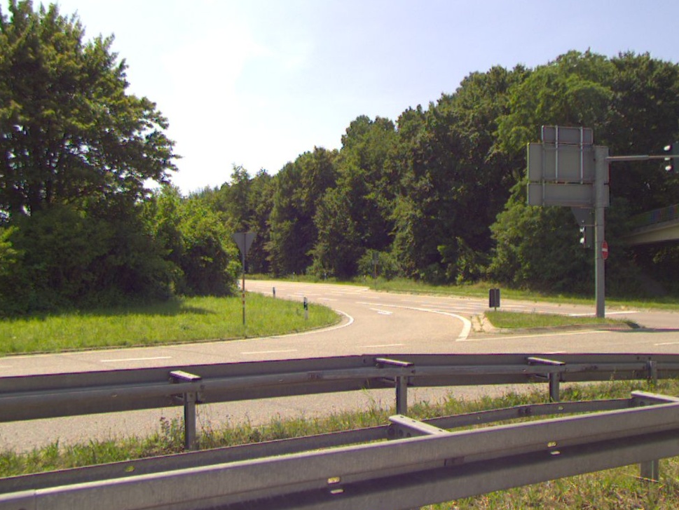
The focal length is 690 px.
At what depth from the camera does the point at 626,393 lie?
25.3ft

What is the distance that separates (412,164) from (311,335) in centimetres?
5556

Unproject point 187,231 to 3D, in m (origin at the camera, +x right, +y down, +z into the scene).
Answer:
(-7.94, -1.17, 35.46)

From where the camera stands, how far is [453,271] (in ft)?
207

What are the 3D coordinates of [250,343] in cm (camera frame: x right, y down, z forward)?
(-204, 193, 1550)

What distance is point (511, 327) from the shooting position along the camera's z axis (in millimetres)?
20195

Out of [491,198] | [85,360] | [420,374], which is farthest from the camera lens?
[491,198]

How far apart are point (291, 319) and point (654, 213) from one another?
37.9 m

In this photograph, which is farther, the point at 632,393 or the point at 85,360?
the point at 85,360

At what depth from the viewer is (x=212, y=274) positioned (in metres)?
37.6

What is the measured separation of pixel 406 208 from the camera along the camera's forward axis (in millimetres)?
68749

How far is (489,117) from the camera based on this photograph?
2582 inches

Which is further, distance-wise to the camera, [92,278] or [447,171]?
[447,171]

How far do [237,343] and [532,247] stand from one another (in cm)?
4374

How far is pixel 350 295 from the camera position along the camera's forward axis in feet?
145

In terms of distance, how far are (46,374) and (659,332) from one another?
586 inches

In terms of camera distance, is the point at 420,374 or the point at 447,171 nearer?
the point at 420,374

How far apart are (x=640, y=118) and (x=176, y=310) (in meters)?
47.0

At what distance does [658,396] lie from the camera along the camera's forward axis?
7.51 meters

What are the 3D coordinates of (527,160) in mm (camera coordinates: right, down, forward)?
(6264, -3049, 23563)

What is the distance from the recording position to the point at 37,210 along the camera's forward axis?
22.8 m

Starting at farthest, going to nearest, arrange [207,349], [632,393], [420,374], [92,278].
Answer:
1. [92,278]
2. [207,349]
3. [632,393]
4. [420,374]

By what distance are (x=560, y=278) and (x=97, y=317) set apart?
42423 millimetres
